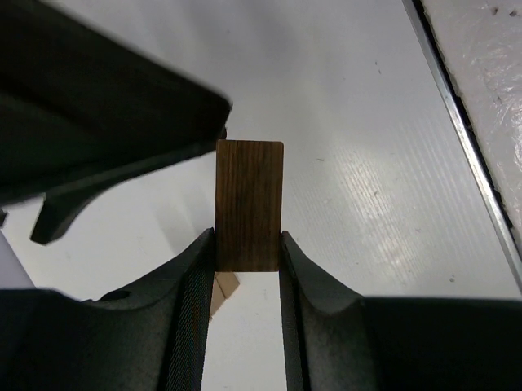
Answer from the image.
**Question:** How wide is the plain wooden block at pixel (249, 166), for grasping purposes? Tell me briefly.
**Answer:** The true width of the plain wooden block at pixel (249, 166) is 1.2 inches.

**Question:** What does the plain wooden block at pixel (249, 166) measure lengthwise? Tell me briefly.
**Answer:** The length of the plain wooden block at pixel (249, 166) is about 2.3 inches.

